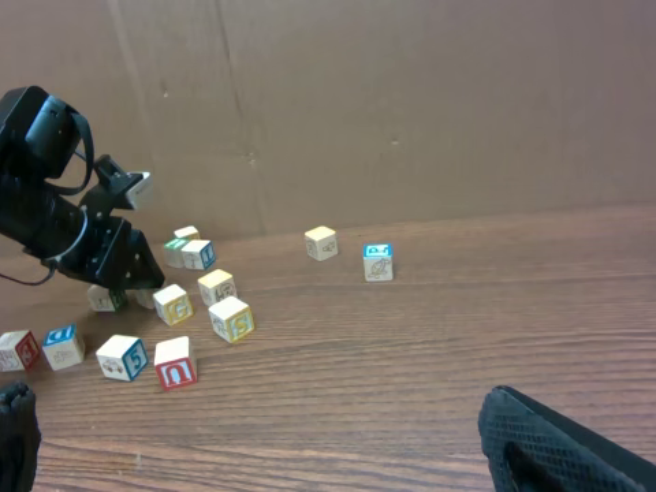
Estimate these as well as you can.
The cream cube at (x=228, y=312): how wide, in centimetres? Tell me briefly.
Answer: In reality, the cream cube at (x=228, y=312) is 4.2 cm wide.
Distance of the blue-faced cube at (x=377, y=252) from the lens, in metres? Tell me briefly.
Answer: The blue-faced cube at (x=377, y=252) sits 0.480 m from the camera.
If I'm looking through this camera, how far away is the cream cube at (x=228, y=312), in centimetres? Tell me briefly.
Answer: From the lens, the cream cube at (x=228, y=312) is about 42.7 cm away.
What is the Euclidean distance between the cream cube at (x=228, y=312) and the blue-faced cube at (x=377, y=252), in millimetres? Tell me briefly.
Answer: Between the cream cube at (x=228, y=312) and the blue-faced cube at (x=377, y=252), the distance is 174 mm.
